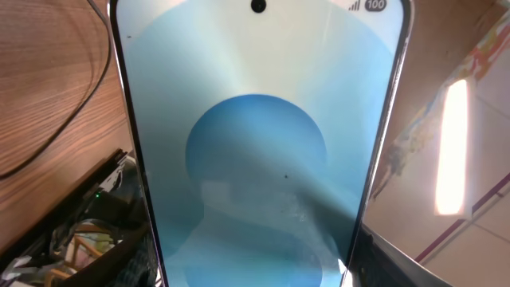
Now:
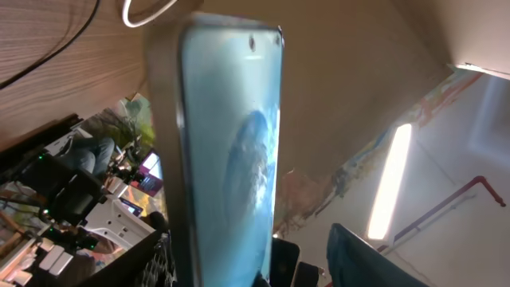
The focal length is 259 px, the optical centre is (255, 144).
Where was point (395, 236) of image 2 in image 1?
[473, 207]
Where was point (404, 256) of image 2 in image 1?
[487, 227]
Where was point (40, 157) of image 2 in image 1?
[97, 195]
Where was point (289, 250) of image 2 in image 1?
moved
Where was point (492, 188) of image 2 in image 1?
out of view
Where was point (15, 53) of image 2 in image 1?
[52, 109]
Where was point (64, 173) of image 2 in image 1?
[120, 206]
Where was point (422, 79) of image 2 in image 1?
[469, 27]
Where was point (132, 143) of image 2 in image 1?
hidden
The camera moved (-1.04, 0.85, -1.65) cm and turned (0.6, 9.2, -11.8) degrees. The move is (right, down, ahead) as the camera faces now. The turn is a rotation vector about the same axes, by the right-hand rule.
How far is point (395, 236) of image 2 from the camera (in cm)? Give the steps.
Match in image 1: (473, 207)
Lens distortion: small
With the camera's turn undone = (473, 207) rotated by (-0.6, -9.2, 11.8) degrees = (396, 238)
Disparity in y = 238 − 236 = 2 px, too small to triangulate
Depth by eye ≈ 282.7 cm
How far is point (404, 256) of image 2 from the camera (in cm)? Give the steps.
Match in image 1: (487, 227)
Lens distortion: small
With the camera's turn undone = (487, 227) rotated by (-0.6, -9.2, 11.8) degrees = (403, 258)
Disparity in y = 258 − 256 = 2 px, too small to triangulate
Depth by eye ≈ 277.1 cm
